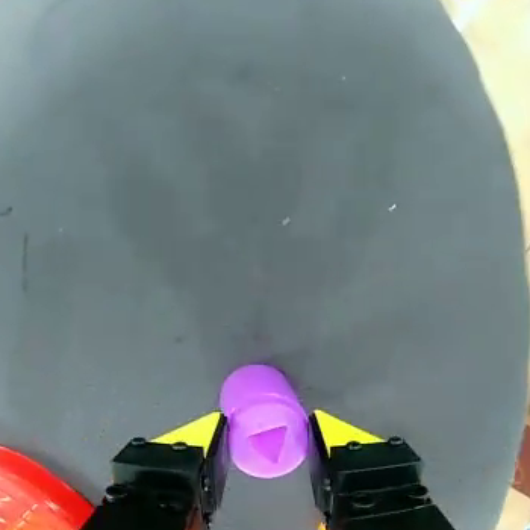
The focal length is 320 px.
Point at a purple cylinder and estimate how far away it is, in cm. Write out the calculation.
Position in the image: (261, 408)
Endpoints: (229, 428), (305, 412)
Apparent size = √((305 − 229)² + (428 − 412)²) = 78 px
Actual size ≈ 2.7 cm
Depth = focal length × actual size ÷ apparent size = 320 × 2.7 ÷ 78 = 11.1 cm
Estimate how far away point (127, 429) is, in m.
0.145
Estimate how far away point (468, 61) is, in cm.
16.8
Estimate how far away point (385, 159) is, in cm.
15.9
